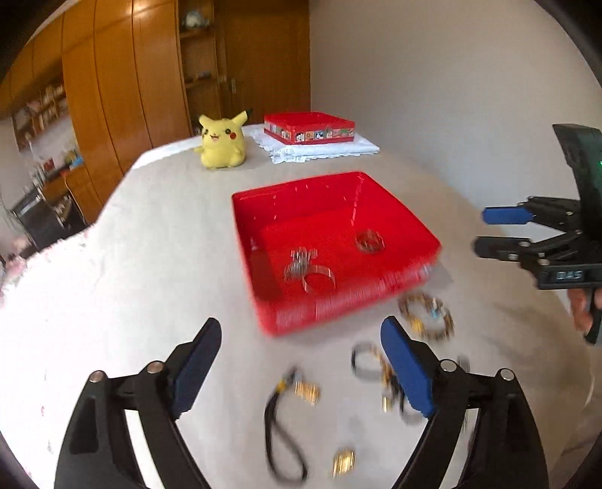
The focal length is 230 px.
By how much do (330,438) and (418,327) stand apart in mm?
166

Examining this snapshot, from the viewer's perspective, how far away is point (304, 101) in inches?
88.96

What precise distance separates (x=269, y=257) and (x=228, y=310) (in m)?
0.104

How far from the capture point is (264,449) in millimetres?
164

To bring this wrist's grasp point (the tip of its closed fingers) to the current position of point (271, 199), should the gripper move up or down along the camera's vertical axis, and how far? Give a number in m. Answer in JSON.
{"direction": "up", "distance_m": 0.132}

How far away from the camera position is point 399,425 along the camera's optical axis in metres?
0.174

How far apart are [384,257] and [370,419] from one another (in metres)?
0.233

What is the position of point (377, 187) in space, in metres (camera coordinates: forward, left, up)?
(0.371, -0.133, 0.119)

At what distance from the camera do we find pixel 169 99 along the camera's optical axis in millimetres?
1313

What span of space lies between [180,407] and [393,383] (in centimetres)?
22.1

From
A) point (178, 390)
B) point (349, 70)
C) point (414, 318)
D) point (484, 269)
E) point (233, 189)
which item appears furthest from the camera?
point (349, 70)

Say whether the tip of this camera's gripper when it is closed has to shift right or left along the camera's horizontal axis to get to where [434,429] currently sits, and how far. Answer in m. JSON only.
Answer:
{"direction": "right", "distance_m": 0.038}

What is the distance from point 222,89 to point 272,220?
228.4 centimetres

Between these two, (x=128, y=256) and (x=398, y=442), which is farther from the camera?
(x=128, y=256)

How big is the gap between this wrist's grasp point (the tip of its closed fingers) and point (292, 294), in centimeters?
16.7

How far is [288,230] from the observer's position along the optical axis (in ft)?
1.267

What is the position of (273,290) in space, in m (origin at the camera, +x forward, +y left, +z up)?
(0.301, 0.035, -0.046)

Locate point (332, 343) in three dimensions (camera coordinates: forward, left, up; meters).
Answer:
(0.249, -0.036, -0.100)

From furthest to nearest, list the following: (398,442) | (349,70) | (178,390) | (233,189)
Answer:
(349,70) → (233,189) → (398,442) → (178,390)

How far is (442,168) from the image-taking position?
103.3 centimetres

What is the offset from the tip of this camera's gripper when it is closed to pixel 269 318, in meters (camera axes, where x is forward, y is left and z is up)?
(0.094, 0.031, -0.028)

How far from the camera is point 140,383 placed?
0.058 meters

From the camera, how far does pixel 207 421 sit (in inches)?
7.10

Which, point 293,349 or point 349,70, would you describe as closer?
point 293,349

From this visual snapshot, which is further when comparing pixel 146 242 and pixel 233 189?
pixel 233 189

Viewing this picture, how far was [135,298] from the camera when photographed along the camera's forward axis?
0.284 meters

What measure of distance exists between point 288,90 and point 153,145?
61.61 inches
